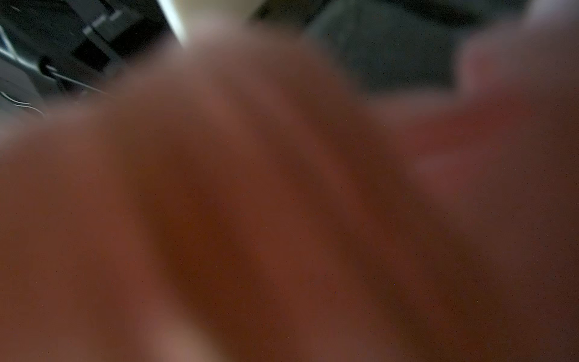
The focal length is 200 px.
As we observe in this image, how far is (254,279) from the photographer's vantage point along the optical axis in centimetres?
4.8

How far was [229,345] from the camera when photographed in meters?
0.05

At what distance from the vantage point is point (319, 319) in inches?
1.84

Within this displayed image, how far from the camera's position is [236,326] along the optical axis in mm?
47

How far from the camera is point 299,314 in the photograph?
0.05 metres

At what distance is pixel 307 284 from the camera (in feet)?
0.16

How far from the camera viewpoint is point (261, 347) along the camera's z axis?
0.04 m
